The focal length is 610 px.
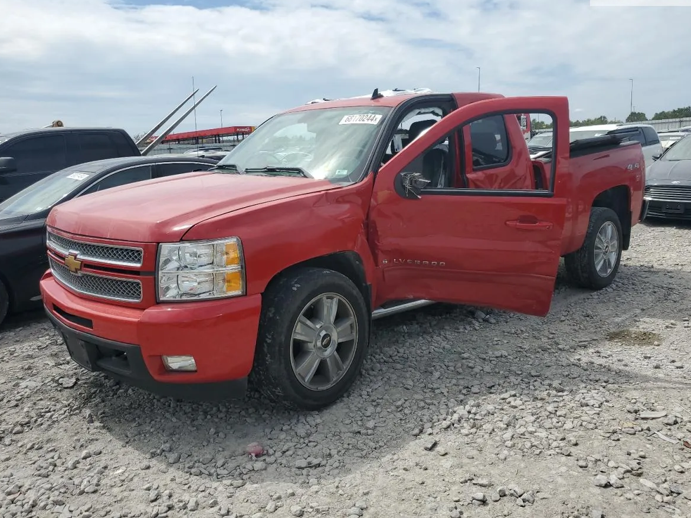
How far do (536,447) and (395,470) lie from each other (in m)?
0.79

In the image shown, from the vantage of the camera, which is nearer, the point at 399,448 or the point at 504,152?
the point at 399,448

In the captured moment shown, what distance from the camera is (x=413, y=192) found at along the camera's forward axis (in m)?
4.01

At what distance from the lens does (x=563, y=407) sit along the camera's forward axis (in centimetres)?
370

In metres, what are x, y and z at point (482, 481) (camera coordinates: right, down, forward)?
(0.67, 1.09, 2.98)

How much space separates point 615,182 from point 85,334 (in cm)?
528

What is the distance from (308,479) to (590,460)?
1.45 m

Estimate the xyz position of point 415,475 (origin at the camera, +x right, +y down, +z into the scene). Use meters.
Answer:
(0.36, 1.10, 3.08)

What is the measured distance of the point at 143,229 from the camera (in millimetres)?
3224

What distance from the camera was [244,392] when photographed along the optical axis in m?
3.40

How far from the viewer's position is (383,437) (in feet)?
11.4

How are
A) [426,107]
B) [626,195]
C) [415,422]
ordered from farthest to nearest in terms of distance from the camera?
[626,195] > [426,107] > [415,422]

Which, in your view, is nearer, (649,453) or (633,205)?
(649,453)

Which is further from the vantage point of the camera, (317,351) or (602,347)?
(602,347)

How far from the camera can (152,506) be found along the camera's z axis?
2920mm

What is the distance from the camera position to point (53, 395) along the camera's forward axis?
13.5 ft

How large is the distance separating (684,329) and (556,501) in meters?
2.97

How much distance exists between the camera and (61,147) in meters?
8.17

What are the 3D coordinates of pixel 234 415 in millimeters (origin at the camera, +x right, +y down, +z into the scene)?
(-695, 981, 3815)

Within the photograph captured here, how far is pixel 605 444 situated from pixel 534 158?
3.52 meters

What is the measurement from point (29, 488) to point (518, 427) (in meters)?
2.64

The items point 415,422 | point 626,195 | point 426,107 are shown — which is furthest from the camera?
point 626,195

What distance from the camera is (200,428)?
3.68 metres
